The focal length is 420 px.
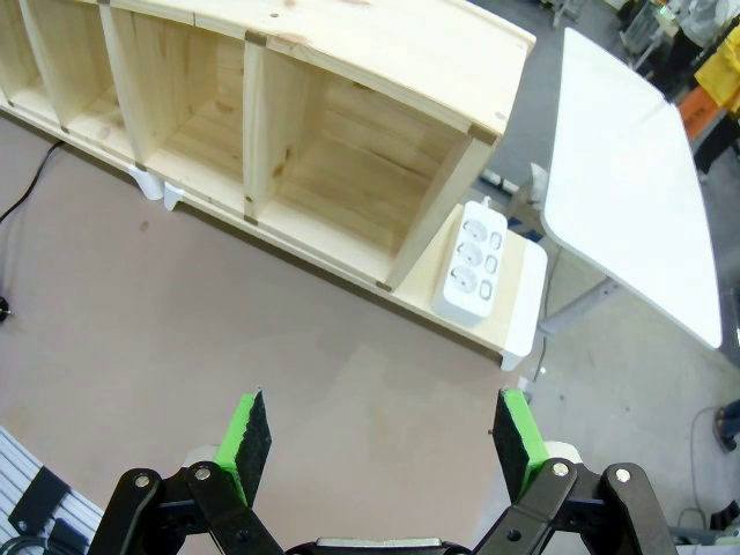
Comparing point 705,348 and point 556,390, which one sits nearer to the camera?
point 556,390

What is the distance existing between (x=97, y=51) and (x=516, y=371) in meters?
0.815

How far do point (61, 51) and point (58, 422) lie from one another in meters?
0.504

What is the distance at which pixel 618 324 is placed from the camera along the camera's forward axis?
185.8 centimetres

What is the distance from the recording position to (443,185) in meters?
0.366

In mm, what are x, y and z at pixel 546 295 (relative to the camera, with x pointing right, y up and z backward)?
(811, -40, -1822)

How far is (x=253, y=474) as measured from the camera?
0.112 meters

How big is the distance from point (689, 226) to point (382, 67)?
3.641 ft

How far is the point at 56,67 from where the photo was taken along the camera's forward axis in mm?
414

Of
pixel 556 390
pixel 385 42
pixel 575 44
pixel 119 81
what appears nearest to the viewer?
pixel 385 42

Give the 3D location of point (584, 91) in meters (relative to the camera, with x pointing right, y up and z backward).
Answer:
(0.654, 0.596, -1.070)

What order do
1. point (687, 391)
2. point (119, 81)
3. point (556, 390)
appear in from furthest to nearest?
point (687, 391)
point (556, 390)
point (119, 81)

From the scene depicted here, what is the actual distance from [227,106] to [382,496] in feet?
1.953

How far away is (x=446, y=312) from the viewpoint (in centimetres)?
52.8

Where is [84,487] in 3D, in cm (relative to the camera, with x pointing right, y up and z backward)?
(-34.2, -24.0, -37.6)

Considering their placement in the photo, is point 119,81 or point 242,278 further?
point 242,278

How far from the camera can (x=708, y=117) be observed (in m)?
2.534

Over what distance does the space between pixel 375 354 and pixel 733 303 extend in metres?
3.332

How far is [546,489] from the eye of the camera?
0.081 meters

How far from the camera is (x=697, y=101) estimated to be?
8.273 feet

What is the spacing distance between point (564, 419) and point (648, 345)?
76.7 cm

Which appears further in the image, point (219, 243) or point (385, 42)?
point (219, 243)

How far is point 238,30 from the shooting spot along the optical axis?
0.917 feet
